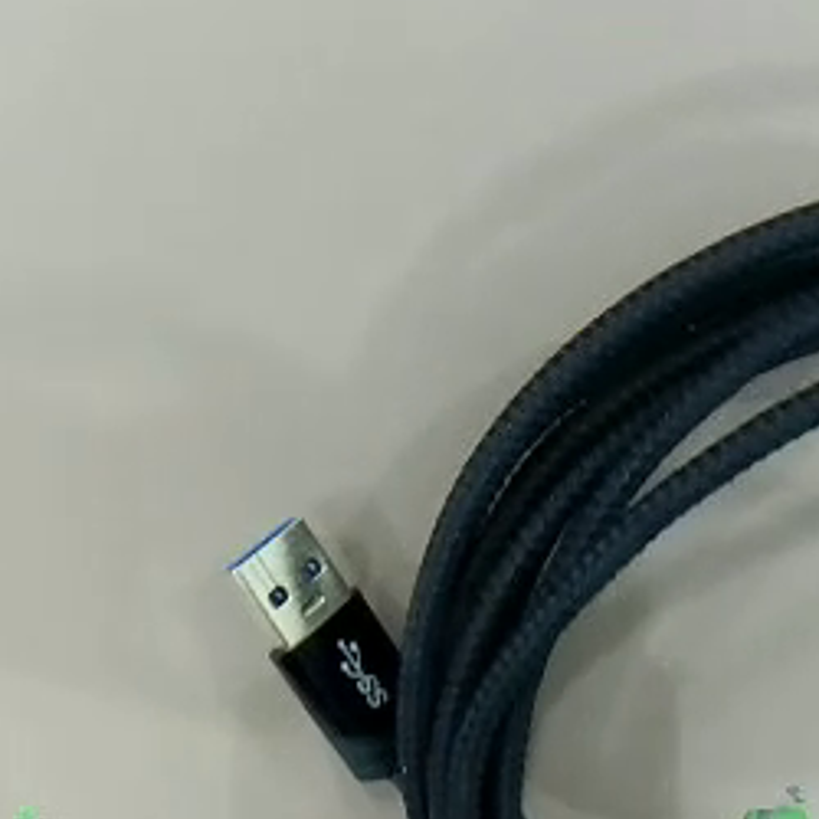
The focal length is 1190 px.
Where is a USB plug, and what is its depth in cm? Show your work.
Pixel: (335, 656)
Edge pixels: (259, 540), (395, 745)
Span in the image = sqrt((395 - 259)^2 + (745 - 540)^2) = 246 px
Real span ≈ 3.1 cm
Depth = focal length * real span / span in the image = 1190 * 3.1 / 246 = 15.0 cm
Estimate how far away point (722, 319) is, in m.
0.132
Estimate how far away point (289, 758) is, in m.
0.161
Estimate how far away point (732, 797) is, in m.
0.159
